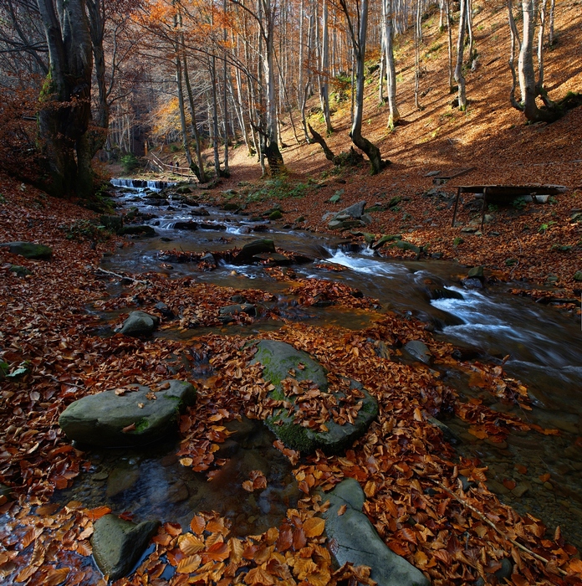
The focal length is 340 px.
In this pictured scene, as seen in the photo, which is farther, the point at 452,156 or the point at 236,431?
the point at 452,156

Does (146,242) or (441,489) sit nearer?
(441,489)

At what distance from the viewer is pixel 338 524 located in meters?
2.72

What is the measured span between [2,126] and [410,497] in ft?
50.6

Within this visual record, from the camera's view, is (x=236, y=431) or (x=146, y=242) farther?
(x=146, y=242)

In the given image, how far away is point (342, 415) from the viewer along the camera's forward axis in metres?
3.71

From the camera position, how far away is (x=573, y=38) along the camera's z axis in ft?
64.8

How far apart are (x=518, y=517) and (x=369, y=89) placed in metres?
37.1

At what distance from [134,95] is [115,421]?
165ft

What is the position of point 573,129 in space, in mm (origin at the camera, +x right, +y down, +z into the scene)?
(11144, -6456, 13367)

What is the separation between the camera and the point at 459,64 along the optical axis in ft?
60.2

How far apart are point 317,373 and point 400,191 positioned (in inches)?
520

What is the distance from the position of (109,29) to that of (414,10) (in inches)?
1461

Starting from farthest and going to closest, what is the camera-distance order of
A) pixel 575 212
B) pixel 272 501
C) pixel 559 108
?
pixel 559 108, pixel 575 212, pixel 272 501

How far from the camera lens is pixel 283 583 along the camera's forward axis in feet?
7.68

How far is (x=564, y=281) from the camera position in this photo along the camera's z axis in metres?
8.32

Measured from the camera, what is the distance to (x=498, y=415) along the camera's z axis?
4145 mm

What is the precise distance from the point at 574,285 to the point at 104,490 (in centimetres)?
1004

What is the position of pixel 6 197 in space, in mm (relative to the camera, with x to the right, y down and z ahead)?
(-8904, -2994, 10586)

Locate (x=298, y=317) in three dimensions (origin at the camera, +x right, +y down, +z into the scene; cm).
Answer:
(16, 49, 667)

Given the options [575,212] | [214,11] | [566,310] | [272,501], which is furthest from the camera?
[214,11]

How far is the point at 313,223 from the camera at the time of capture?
15203 millimetres

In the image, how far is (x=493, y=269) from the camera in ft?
31.8
